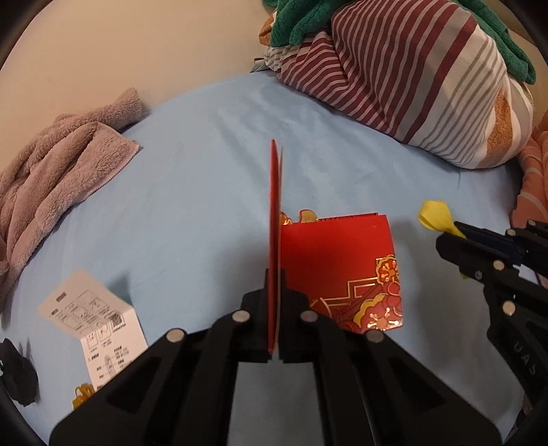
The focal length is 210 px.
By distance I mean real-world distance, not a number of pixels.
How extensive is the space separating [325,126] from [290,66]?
0.14 meters

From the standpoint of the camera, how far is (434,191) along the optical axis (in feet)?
0.59

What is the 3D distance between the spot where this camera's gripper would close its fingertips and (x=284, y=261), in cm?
1.6

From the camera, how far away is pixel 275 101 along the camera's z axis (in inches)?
11.98

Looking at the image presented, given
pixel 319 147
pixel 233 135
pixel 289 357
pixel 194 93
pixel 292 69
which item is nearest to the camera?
pixel 289 357

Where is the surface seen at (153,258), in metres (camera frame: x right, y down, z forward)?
(-0.108, 0.031, 0.161)

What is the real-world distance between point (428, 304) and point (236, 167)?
0.22 meters

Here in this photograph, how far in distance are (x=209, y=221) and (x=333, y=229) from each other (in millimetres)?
104

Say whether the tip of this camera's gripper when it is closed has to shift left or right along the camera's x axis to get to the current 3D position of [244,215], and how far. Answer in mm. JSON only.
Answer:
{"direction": "left", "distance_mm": 26}

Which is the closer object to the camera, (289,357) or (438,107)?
(289,357)

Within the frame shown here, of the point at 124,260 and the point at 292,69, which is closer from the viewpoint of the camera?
the point at 124,260

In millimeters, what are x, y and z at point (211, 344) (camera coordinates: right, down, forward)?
(-22, 41, 61)

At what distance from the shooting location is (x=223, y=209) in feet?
0.61

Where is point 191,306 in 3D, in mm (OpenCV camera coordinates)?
(-61, 61, 137)

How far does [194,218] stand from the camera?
0.595ft

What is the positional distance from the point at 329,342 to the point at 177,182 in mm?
214

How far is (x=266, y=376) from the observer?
10.8cm

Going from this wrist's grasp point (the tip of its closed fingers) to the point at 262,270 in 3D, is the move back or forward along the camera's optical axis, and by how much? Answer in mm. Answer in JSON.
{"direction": "forward", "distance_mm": 19}

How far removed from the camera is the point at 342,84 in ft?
0.75

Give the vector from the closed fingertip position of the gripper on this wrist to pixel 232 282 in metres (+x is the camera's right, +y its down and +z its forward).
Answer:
(-0.032, 0.008, 0.016)

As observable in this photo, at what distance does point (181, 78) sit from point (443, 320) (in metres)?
0.61

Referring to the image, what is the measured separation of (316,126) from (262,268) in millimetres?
199

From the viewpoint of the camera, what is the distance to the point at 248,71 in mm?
442

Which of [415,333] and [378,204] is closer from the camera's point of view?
[415,333]

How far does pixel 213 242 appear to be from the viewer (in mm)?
166

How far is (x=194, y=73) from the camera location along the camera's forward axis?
1.249 ft

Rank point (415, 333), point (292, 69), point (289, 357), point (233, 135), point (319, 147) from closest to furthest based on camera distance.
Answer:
point (289, 357) → point (415, 333) → point (319, 147) → point (233, 135) → point (292, 69)
